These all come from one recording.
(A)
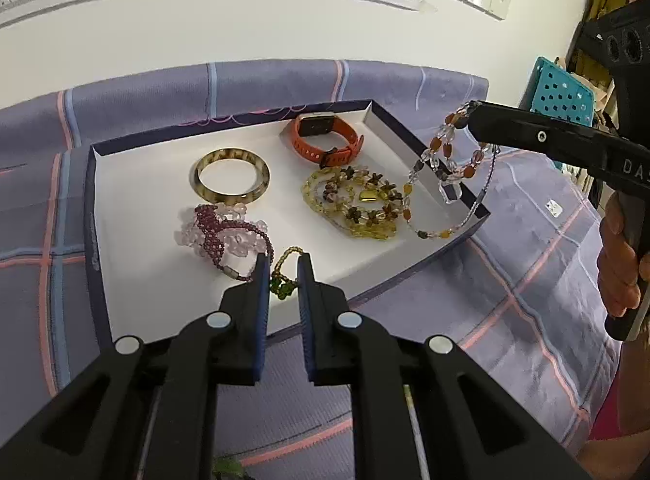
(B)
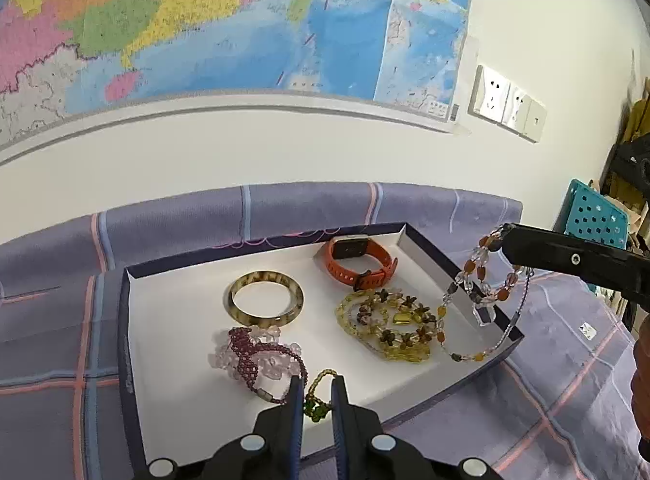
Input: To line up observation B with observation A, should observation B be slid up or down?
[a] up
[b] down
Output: a
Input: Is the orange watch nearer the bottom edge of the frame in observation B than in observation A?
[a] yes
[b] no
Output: a
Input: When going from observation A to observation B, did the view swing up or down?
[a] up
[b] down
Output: a
